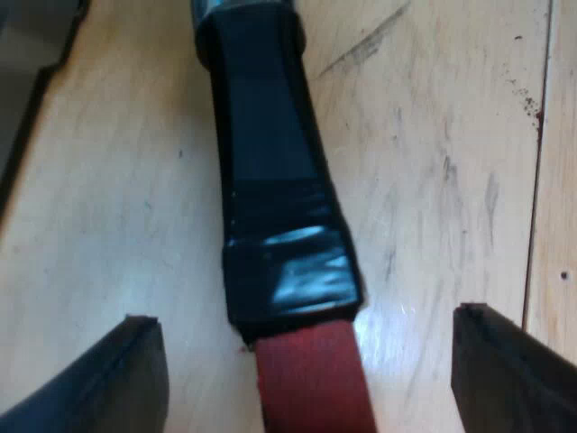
From where the picture was taken, the handle at (270, 171) is about 10.1 centimetres away.
The spot at pixel (547, 62) lies at roughly 29.1 centimetres from the camera.
The spot at pixel (547, 62) and the handle at (270, 171) sit about 24.7 centimetres from each other.
